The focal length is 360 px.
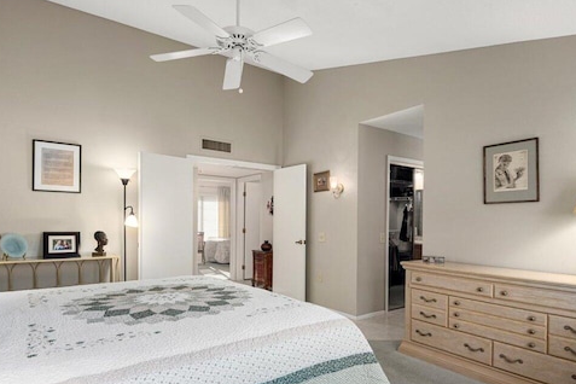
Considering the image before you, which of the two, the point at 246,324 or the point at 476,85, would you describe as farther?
the point at 476,85

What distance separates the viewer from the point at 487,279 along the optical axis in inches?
111

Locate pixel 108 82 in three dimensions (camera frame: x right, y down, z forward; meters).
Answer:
(-2.04, -1.23, 4.21)

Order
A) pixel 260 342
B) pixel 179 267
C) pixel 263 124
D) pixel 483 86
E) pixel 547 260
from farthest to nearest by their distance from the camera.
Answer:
1. pixel 263 124
2. pixel 179 267
3. pixel 483 86
4. pixel 547 260
5. pixel 260 342

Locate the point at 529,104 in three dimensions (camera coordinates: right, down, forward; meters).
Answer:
(2.05, -0.74, 3.10)

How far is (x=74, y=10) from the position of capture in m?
4.02

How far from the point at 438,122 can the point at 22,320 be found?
3.75m

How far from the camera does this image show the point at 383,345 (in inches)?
142

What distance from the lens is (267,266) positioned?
6096 millimetres

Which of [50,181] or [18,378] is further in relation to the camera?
[50,181]

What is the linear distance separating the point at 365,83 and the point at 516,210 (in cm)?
232

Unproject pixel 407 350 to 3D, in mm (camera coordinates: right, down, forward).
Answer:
(1134, 1507, 3373)

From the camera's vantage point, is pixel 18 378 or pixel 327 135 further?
pixel 327 135

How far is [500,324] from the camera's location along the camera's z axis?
275 cm

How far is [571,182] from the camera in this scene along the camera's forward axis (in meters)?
2.80

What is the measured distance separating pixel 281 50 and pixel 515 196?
2871 millimetres

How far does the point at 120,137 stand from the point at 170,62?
115 cm

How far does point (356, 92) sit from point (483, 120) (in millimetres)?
1683

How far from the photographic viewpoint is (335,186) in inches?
191

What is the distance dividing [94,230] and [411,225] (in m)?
4.31

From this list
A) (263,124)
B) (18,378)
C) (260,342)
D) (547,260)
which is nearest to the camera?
(18,378)

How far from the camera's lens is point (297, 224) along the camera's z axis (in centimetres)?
519

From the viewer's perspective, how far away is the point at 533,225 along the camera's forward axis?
3.01 m
